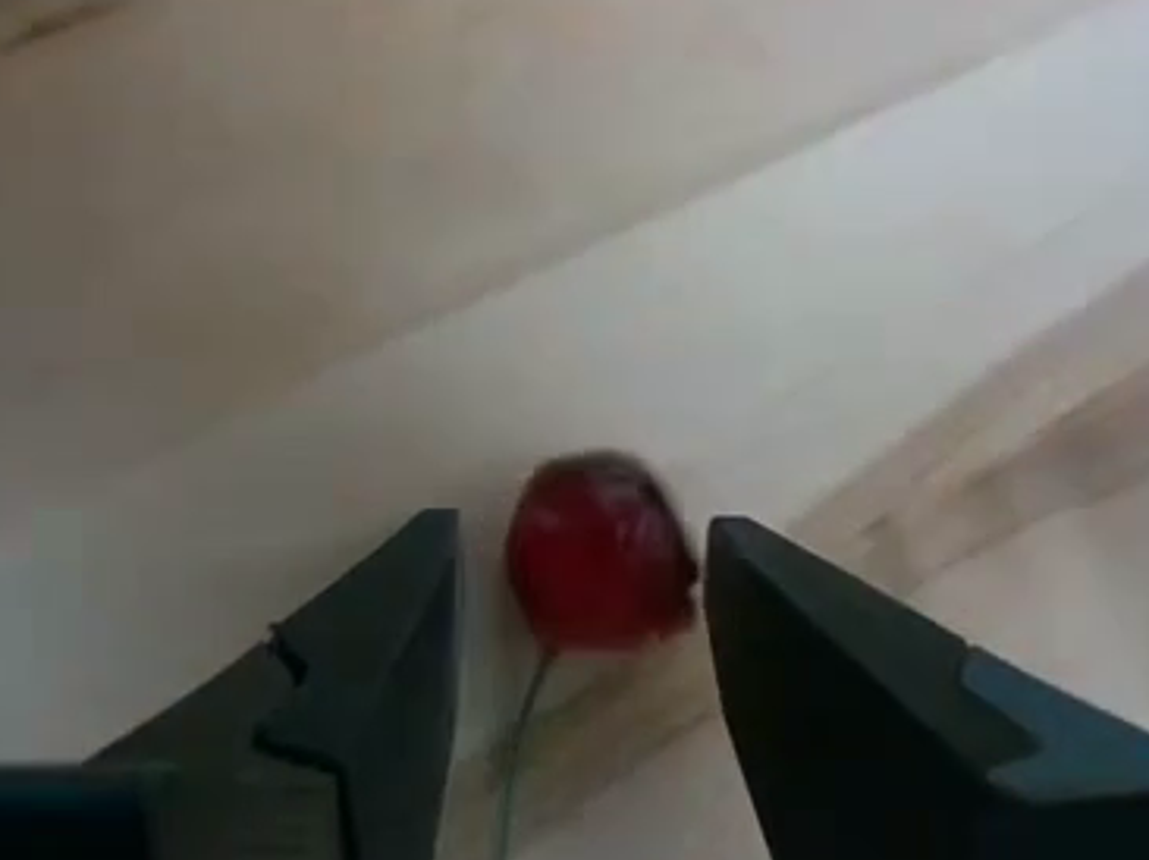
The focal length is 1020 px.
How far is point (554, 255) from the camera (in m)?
0.116
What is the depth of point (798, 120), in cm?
12.3
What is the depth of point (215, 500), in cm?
10.7
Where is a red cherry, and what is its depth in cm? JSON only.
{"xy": [598, 557], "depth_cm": 10.6}
